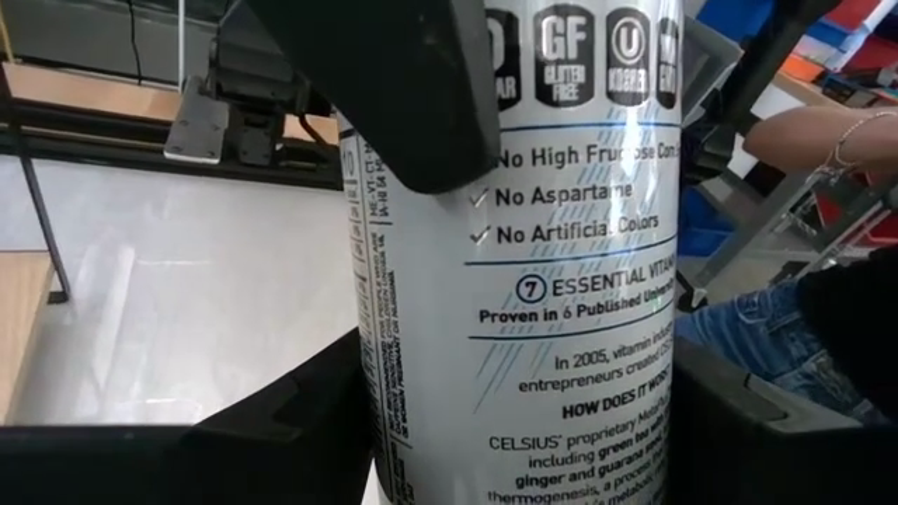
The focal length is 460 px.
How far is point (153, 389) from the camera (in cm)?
30.5
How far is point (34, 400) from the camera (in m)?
0.276
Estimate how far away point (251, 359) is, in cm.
34.5
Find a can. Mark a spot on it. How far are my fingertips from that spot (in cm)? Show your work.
Where the fingertips would meet: at (495, 336), depth ≈ 11.0 cm
Can: at (515, 267), depth ≈ 5.7 cm
Forward = object depth - fingertip depth = 5.7 - 11.0 = -5.3 cm
Right of the fingertips ≈ -0.2 cm
Down from the fingertips ≈ -1.8 cm
Straight-line distance = √(forward² + right² + down²) = √((-5.3)² + (-0.2)² + (-1.8)²) = 5.6 cm
